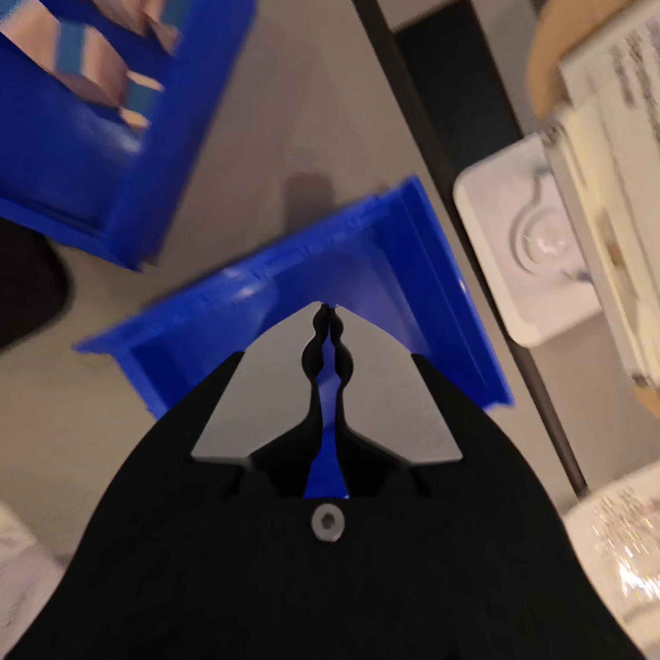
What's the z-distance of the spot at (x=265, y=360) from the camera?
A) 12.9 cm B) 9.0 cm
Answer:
B
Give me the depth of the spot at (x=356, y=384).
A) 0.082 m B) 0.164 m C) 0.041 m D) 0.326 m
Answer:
A
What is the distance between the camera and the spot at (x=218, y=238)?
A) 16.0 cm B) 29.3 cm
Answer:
B
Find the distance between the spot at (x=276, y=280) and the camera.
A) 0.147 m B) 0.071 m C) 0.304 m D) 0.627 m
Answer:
C
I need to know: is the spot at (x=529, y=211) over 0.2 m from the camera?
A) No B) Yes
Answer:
B
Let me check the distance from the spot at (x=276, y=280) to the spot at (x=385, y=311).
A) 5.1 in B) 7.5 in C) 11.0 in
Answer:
A
